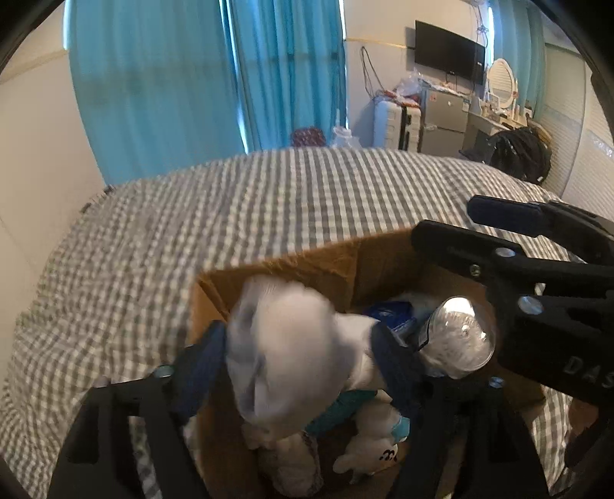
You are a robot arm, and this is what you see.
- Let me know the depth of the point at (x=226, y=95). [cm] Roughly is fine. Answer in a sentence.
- The camera is separated from the point at (x=226, y=95) by 133 centimetres.
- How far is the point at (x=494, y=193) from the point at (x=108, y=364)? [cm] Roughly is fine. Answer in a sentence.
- The point at (x=494, y=193) and the point at (x=108, y=364) are 65 centimetres apart.
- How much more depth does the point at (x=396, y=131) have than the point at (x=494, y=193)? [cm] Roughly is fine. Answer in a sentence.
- The point at (x=396, y=131) is more remote from the camera than the point at (x=494, y=193) by 102 centimetres.
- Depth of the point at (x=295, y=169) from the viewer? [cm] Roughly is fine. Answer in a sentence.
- The point at (x=295, y=169) appears at a camera distance of 39 centimetres.
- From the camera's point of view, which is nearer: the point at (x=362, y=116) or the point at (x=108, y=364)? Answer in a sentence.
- Looking at the point at (x=362, y=116) and the point at (x=108, y=364), what sits nearer the lens is the point at (x=108, y=364).
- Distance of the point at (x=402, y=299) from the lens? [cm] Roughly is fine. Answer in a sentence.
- The point at (x=402, y=299) lies at roughly 21 centimetres from the camera.
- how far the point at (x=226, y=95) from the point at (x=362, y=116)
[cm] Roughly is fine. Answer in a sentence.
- In the real scene, the point at (x=226, y=95) and the point at (x=362, y=116) are separated by 109 centimetres, point to point.
